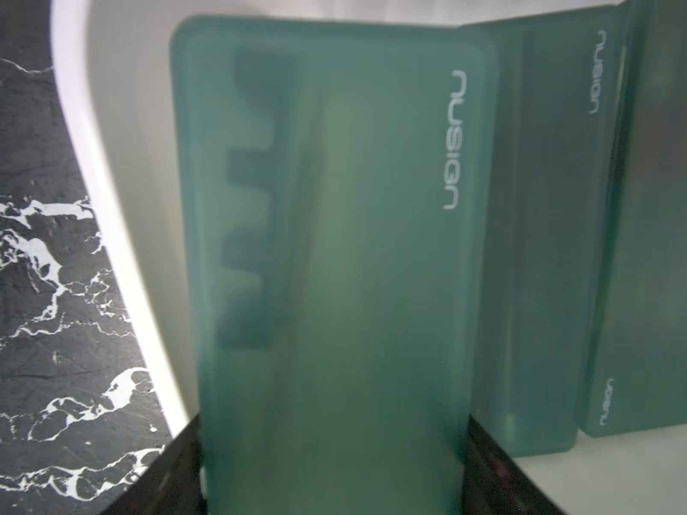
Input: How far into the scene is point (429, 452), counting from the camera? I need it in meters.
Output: Maybe 0.075 m.
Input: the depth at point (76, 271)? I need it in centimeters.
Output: 14.6 cm.
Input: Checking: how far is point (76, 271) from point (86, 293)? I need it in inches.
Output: 0.5 in
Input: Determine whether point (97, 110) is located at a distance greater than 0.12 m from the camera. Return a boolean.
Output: false
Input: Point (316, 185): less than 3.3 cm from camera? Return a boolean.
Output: false
